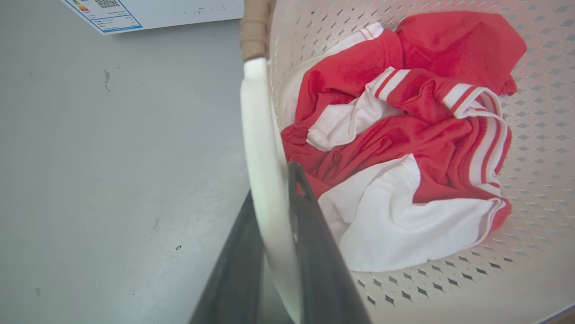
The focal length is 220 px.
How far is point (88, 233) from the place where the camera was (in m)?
0.392

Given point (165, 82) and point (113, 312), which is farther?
point (165, 82)

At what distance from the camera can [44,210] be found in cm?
38.7

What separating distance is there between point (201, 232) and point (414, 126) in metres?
0.303

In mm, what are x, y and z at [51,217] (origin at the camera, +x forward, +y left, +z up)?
(388, 437, -118)

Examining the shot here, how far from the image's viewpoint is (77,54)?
0.396 m

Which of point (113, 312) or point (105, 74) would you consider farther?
point (105, 74)

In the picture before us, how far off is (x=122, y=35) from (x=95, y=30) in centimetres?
5.2

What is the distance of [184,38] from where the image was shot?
42.0cm

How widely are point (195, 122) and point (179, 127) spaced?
3.1 cm

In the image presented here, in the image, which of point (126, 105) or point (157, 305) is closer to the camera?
point (157, 305)

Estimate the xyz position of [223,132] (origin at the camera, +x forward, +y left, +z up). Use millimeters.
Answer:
(421, 120, 41)

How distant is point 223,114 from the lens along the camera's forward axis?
16.74 inches

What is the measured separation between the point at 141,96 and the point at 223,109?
0.153 meters

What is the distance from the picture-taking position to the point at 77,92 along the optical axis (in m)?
0.397

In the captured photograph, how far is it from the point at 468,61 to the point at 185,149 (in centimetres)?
42.1

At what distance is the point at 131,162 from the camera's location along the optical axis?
40.6 centimetres

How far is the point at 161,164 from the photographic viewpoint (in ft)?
1.341

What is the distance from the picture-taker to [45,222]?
387 mm

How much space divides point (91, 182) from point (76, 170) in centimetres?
3.6

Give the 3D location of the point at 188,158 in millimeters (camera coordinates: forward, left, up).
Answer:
(409, 182, -7)
